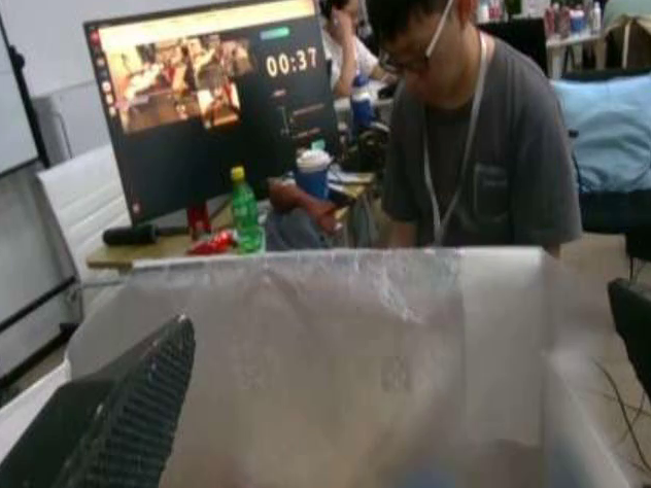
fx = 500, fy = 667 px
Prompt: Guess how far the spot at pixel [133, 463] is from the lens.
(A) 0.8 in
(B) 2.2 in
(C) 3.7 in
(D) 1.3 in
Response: (C) 3.7 in

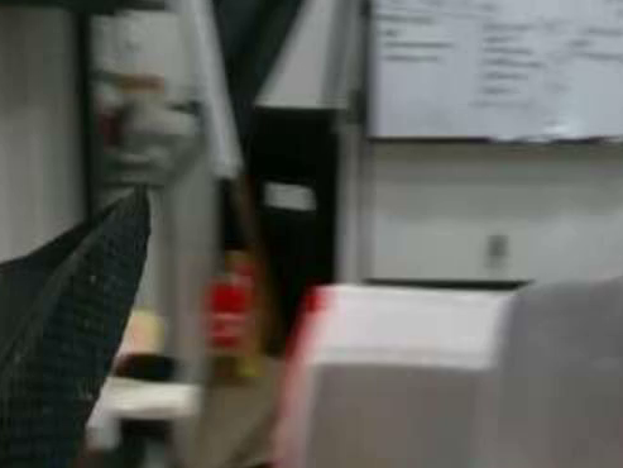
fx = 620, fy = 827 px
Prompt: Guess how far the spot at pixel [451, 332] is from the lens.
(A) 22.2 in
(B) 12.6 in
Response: (B) 12.6 in

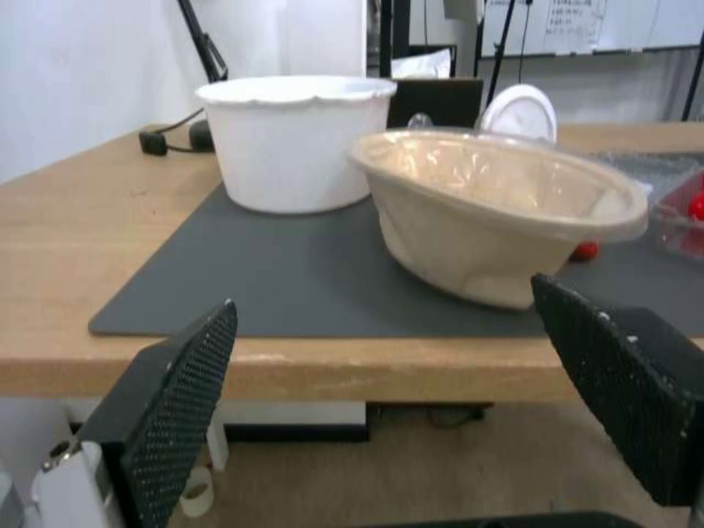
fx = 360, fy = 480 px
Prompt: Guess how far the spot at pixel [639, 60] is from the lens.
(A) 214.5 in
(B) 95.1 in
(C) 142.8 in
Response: (B) 95.1 in

